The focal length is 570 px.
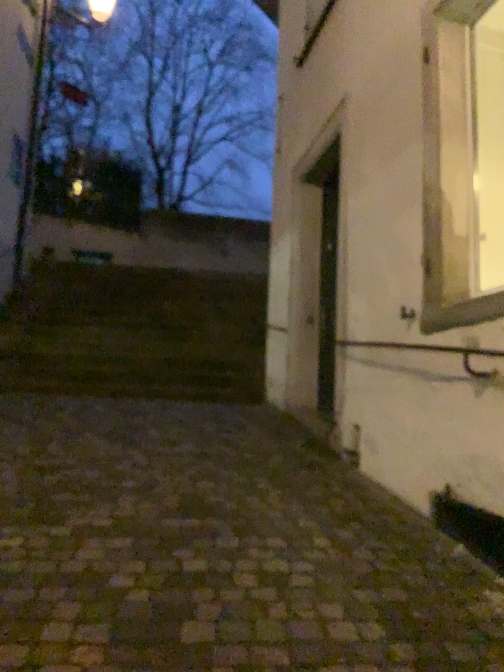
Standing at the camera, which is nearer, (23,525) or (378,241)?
(23,525)

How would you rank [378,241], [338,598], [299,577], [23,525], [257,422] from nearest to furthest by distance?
[338,598]
[299,577]
[23,525]
[378,241]
[257,422]

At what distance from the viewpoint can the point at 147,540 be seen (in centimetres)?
212

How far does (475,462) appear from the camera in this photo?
2.26 m

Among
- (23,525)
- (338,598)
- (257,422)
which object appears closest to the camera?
(338,598)

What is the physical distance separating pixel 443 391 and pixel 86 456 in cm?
199

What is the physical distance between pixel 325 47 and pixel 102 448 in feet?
11.5

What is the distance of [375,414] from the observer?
319 centimetres

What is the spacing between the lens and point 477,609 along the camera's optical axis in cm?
178

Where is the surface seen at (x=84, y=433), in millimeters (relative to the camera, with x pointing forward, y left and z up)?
(3807, 1119, -700)

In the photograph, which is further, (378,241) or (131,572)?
(378,241)

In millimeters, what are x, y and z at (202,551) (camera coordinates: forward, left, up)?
(2053, 177, -805)

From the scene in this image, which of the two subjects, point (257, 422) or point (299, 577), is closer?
point (299, 577)

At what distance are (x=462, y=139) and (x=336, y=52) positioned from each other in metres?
1.82

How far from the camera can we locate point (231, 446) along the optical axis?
3.66 m

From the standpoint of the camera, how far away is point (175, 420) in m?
4.35

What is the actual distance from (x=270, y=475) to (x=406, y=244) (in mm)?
1431

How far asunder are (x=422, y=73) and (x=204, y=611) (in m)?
2.67

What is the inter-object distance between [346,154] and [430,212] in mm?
1189

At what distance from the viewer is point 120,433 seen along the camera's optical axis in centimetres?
386

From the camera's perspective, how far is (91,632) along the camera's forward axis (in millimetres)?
1527

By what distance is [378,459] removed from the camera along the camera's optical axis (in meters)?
3.10

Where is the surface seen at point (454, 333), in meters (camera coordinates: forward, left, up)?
(2.50, -0.90, -0.02)
